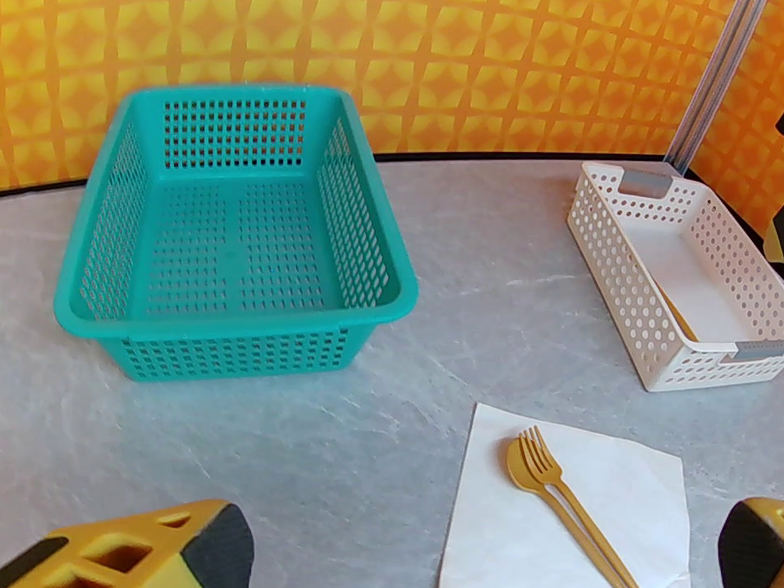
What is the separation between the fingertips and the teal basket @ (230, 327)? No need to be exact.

Around 0.26 meters.

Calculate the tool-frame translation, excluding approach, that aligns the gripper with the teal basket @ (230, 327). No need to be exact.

Left by 0.13 meters, down by 0.10 meters.

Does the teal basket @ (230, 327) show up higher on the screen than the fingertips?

Yes.

